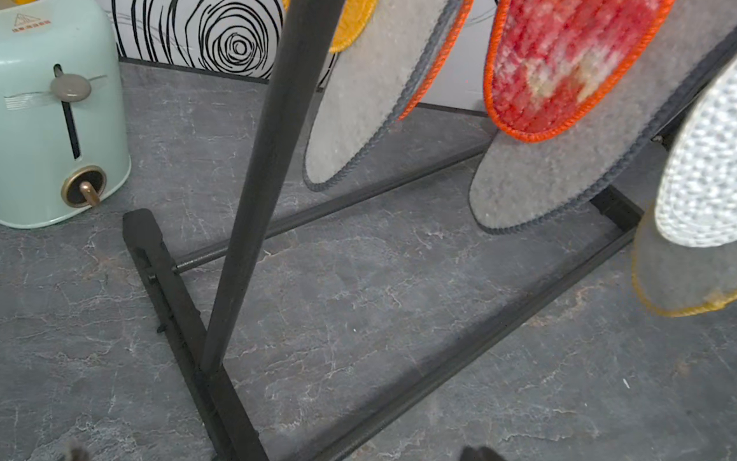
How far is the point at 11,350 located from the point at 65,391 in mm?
53

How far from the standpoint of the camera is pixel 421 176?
562mm

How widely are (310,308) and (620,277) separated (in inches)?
15.64

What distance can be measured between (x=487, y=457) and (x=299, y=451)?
26.4cm

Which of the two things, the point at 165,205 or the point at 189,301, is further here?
the point at 165,205

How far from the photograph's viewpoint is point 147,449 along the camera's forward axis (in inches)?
10.83

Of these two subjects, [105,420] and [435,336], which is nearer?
[105,420]

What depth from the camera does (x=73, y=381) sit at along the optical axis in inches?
10.86

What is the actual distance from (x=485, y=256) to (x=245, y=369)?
0.304m

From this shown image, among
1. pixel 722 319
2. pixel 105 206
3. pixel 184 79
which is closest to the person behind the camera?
pixel 105 206

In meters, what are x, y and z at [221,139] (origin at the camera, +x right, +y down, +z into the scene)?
(-0.174, -0.100, 0.472)

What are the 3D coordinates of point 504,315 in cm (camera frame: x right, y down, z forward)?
(13.2, 8.2, 48.2)

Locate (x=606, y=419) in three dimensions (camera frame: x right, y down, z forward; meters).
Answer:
(0.210, 0.163, 0.454)

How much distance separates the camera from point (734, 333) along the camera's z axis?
1.978ft

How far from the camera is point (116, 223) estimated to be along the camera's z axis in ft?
1.180

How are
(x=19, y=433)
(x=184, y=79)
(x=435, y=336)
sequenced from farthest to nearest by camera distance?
(x=184, y=79)
(x=435, y=336)
(x=19, y=433)

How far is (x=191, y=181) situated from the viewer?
1.384 feet

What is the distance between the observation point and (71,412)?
26.6 cm

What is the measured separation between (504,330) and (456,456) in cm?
13.9

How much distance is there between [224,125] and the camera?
48.8 cm

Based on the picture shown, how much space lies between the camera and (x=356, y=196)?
1.641ft

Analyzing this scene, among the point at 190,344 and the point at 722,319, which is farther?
the point at 722,319

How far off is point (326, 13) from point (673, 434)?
0.512m
